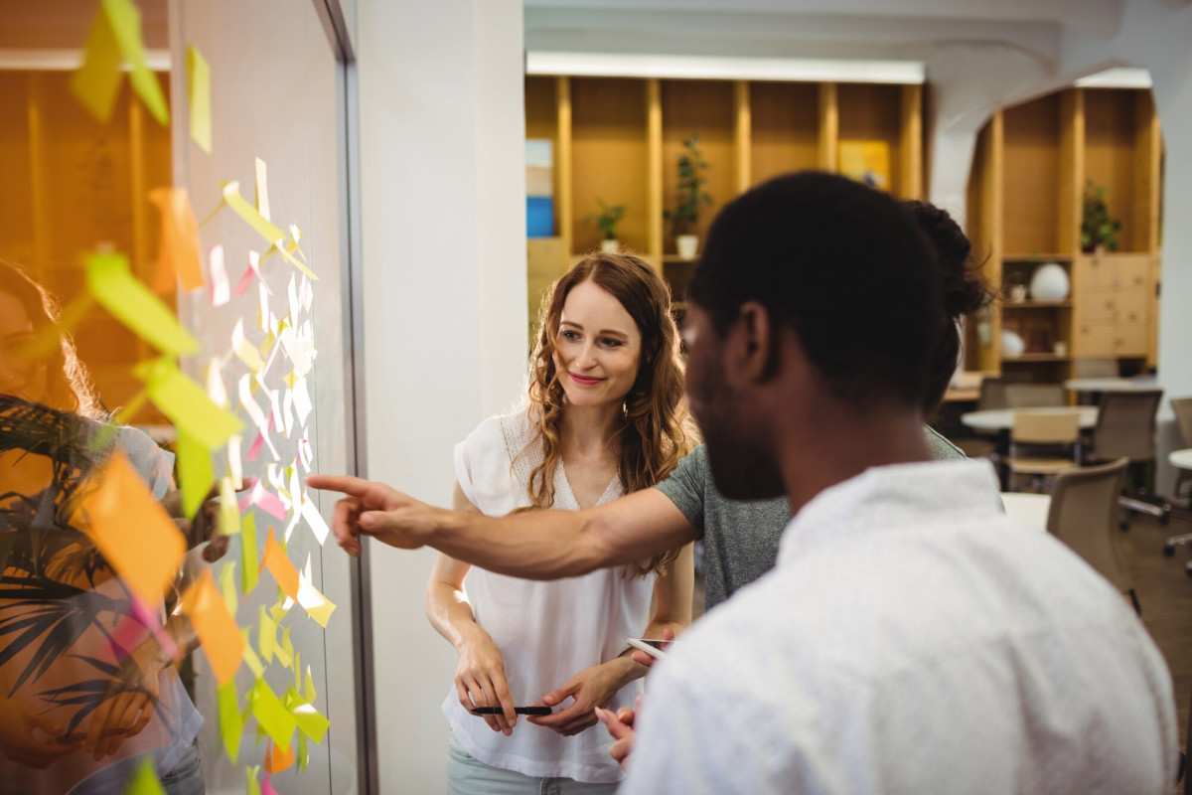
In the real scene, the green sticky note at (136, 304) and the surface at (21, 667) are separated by 19.9 cm, point to point.
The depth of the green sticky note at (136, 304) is 64.5 cm.
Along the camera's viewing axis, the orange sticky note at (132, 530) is 64.4 cm out.
